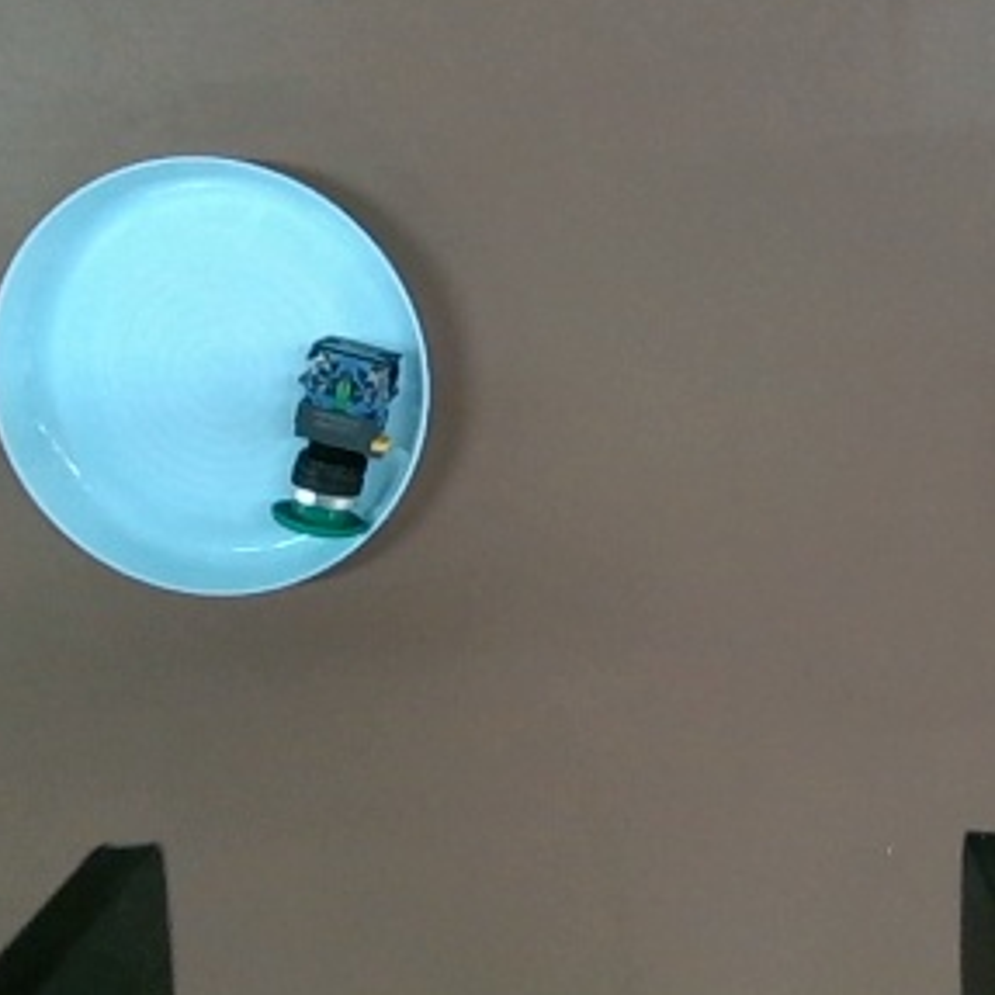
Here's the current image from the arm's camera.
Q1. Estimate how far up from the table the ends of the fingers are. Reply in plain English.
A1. To bring its tips level with the table, the hand must descend 40.4cm.

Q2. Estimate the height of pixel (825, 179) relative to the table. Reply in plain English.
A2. Measured up from the table, pixel (825, 179) is at 0.0cm.

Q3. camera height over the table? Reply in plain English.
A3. The lens's height over the table is 55.5cm.

